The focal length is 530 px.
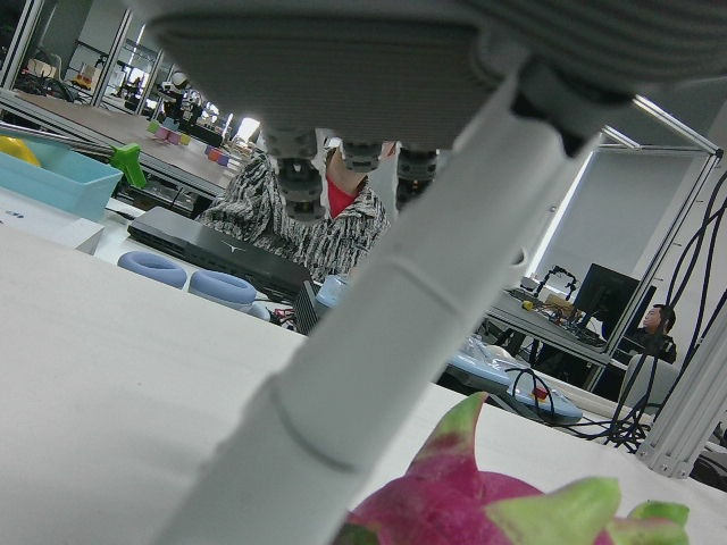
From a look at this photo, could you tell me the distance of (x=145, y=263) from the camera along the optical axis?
2.235 feet

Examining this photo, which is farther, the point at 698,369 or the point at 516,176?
the point at 698,369

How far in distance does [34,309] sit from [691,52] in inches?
15.49

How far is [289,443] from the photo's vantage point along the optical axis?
2.50 inches

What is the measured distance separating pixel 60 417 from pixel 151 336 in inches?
5.25

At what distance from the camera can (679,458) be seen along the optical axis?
2.249 feet

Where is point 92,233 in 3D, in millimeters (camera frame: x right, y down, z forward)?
(-348, -47, 669)

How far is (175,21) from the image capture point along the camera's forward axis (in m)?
0.080

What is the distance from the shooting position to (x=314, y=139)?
0.383 feet

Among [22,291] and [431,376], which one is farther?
[22,291]

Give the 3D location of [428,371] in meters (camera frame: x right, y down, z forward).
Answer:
(0.008, 0.013, 0.066)

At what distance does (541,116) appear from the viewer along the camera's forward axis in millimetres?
68

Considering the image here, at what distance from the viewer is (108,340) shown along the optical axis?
0.359 metres

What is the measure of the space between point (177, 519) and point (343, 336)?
0.031 m

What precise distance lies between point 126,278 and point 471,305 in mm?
475

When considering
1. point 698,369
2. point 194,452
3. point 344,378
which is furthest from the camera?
point 698,369

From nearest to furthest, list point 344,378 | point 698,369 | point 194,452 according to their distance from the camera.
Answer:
point 344,378, point 194,452, point 698,369

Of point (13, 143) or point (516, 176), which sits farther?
point (13, 143)

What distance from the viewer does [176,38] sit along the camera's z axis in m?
0.082

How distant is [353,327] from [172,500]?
22.2cm

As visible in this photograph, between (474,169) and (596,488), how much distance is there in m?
0.153

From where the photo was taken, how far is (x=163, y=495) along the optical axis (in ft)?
0.800

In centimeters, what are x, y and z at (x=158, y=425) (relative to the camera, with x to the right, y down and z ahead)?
(-11.6, 8.7, 29.4)
